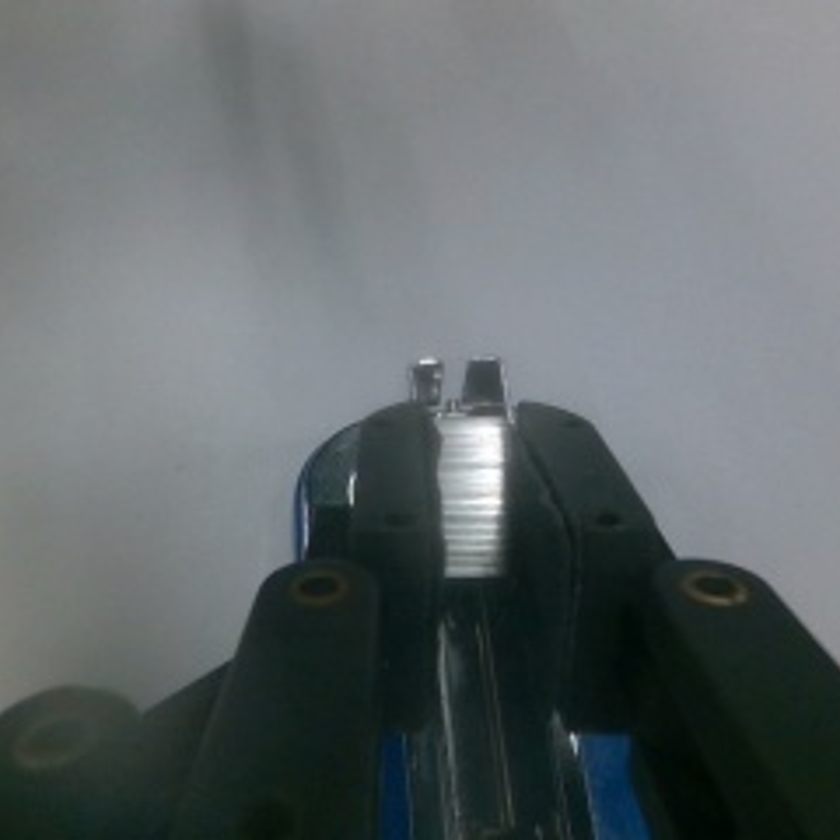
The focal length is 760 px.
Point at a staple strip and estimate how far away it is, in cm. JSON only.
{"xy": [470, 491], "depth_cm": 9.4}
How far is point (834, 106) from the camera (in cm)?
20.6
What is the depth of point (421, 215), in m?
0.187
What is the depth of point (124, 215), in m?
0.188
